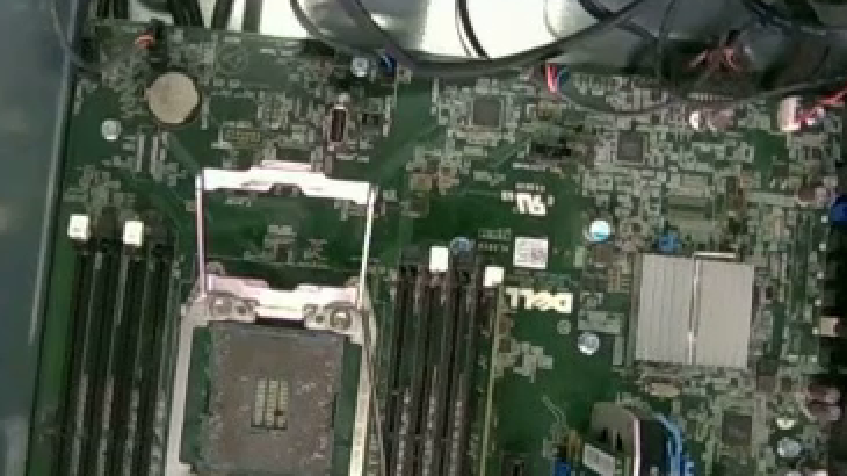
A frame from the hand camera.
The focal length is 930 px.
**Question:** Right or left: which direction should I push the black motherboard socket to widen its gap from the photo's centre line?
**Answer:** Left.

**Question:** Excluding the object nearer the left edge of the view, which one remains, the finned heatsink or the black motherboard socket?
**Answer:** The finned heatsink.

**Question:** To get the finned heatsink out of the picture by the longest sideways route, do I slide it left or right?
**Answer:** Left.

